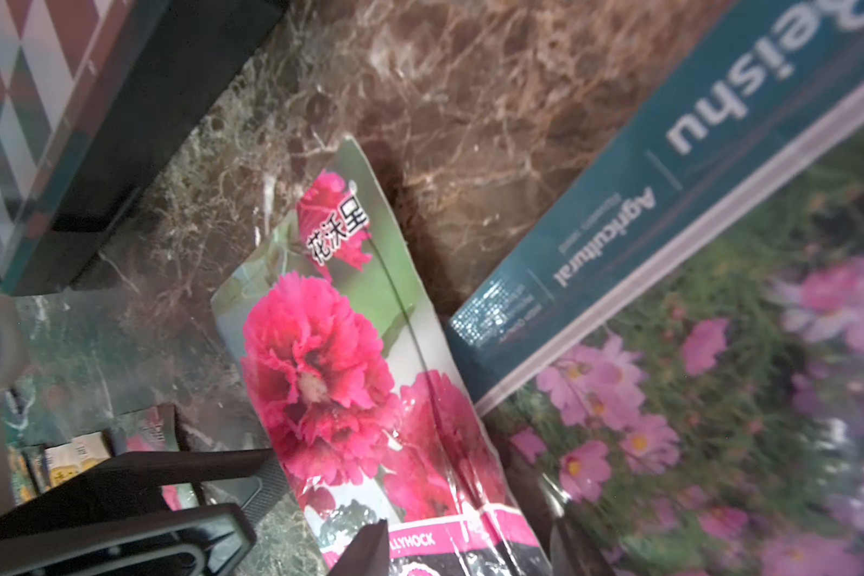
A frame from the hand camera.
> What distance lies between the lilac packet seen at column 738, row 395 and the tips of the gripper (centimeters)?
about 7.0 centimetres
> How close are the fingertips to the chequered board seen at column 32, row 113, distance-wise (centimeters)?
about 22.6 centimetres
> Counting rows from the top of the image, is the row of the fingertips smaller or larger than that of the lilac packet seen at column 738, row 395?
larger
